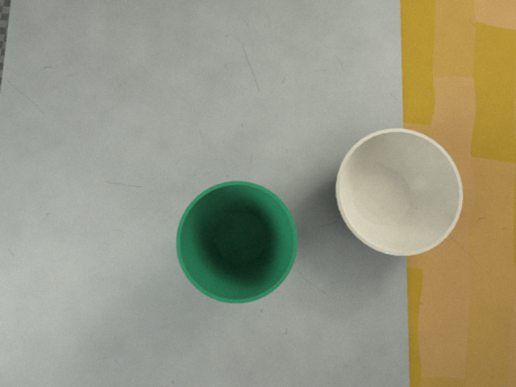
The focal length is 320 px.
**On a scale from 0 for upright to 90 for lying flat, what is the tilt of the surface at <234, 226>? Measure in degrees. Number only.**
90

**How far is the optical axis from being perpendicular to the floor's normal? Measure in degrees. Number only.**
84

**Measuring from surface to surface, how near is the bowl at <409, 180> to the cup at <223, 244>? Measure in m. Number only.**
0.06

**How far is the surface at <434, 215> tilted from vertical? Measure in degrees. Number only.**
30

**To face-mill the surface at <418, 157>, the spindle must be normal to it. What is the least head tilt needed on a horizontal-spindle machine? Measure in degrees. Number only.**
30

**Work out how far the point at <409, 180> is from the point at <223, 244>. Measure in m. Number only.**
0.19

